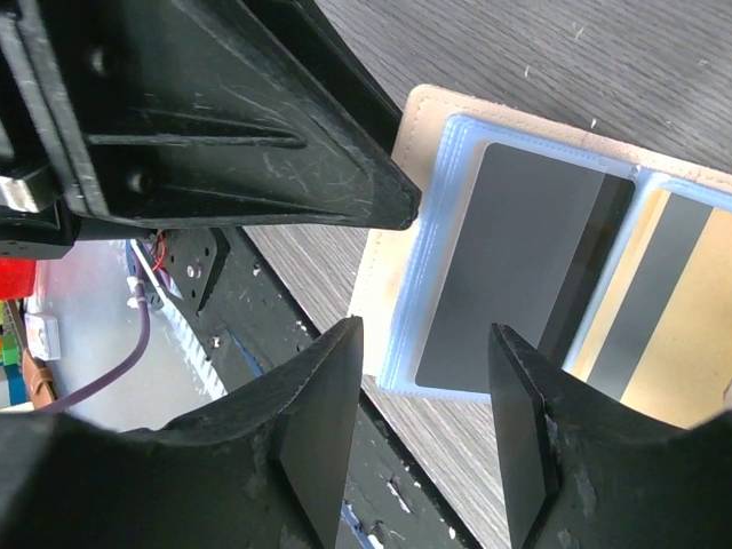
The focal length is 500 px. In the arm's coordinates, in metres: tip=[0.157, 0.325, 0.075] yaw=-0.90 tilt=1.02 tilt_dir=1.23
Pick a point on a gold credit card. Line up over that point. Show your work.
Gold credit card: pixel (722, 286)
Spot straight below the gripper: (425, 331)
Error right in the picture: about 0.071 m
Error up in the picture: about 0.015 m
Picture right, in the arm's axes = (cos(yaw), sin(yaw)) = (cos(-0.90), sin(-0.90)) = (0.622, -0.783)
Picture up, in the arm's axes = (-sin(yaw), cos(yaw)) = (0.783, 0.622)
Move = error right * picture right + error up * picture up = 0.071 * (0.622, -0.783) + 0.015 * (0.783, 0.622) = (0.056, -0.046) m
New position = tip + move = (0.157, 0.325) + (0.056, -0.046) = (0.213, 0.279) m
Distance to move = sqrt(0.056^2 + (-0.046)^2) = 0.072 m
Already lined up (within 0.02 m)? 0.072 >= 0.02, so no
